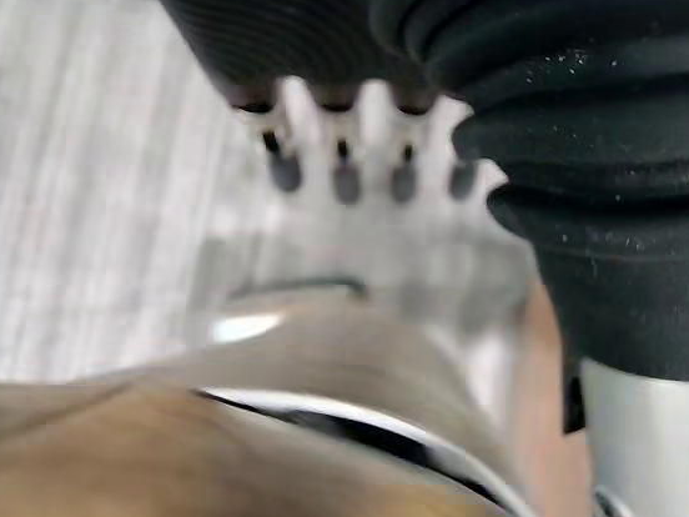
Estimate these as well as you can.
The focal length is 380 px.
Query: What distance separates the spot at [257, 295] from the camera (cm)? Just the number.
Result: 49
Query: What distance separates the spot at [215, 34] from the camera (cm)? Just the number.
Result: 9
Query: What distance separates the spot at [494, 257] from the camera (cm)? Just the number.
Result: 54
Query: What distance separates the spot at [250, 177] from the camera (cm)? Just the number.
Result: 50
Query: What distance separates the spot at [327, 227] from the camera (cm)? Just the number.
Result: 50
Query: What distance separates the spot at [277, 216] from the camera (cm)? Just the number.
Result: 50
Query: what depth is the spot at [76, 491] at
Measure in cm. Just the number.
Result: 6
